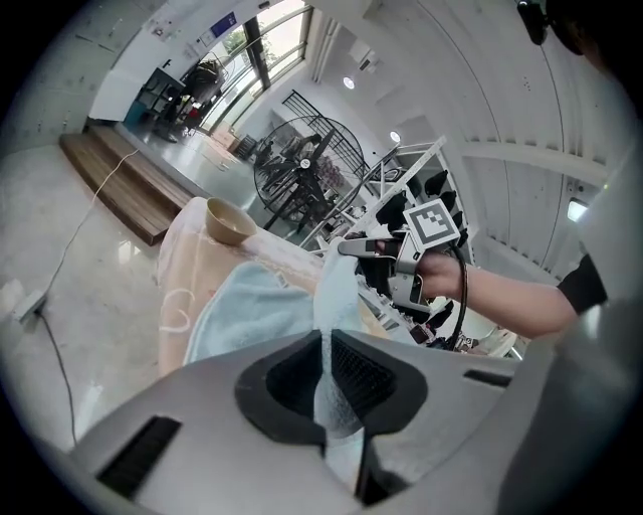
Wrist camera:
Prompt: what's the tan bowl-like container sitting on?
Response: It's sitting on the peach-coloured cloth, near its far edge.

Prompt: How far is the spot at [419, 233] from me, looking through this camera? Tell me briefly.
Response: It's roughly 19.0 cm from the lens.

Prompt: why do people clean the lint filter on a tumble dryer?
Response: Better airflow and lower fire risk

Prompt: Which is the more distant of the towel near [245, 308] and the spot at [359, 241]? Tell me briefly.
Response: Looks like the spot at [359, 241].

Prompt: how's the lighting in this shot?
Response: Bright indoors, daylight through the windows plus ceiling lights

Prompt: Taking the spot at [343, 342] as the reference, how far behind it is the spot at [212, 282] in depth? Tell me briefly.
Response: About 9.8 cm further away.

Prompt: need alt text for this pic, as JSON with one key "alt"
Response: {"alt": "Fisheye view of a gripper pinching light blue fabric, with a person's arm, a second gripper and a large black fan in a white room"}

